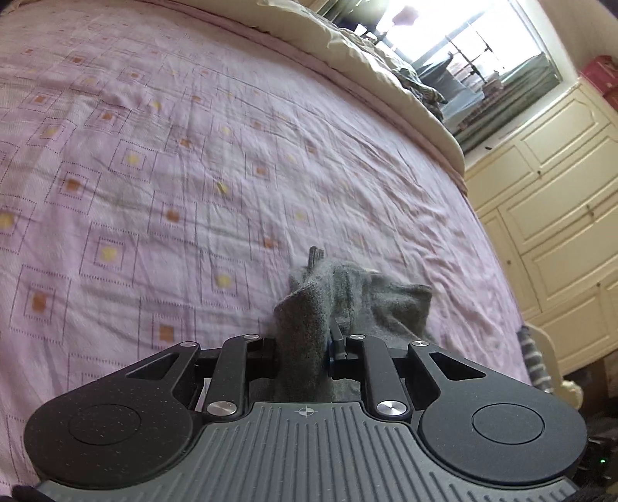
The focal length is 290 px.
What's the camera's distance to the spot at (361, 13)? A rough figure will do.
That's 151cm.
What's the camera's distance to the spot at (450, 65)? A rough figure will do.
That's 173cm.
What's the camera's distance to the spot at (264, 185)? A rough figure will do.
That's 24cm.
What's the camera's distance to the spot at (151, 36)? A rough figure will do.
That's 26cm.
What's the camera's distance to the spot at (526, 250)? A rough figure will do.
That's 151cm.
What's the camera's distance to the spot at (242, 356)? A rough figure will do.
That's 9cm.
